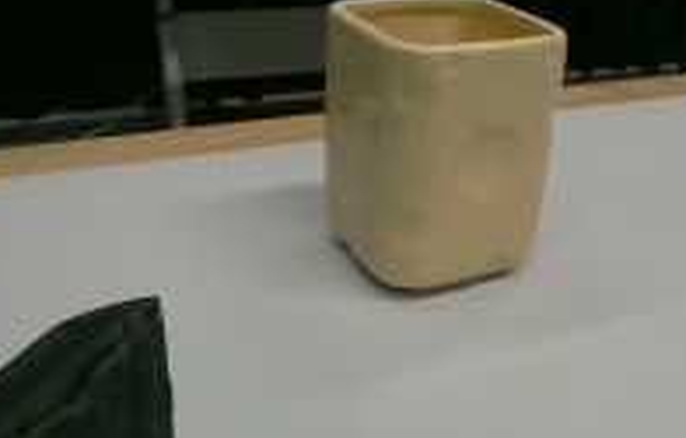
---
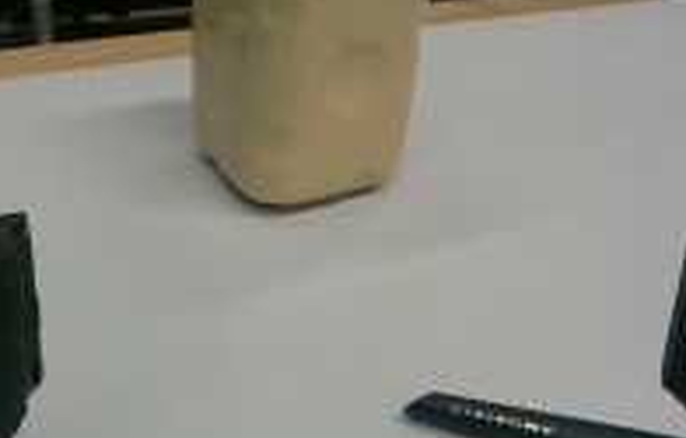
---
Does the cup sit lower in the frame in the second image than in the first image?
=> no
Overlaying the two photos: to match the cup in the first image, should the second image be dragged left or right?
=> right
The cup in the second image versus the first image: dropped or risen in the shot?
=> risen
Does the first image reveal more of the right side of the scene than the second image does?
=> no
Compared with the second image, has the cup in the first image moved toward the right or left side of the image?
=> right
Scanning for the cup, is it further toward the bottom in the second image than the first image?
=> no
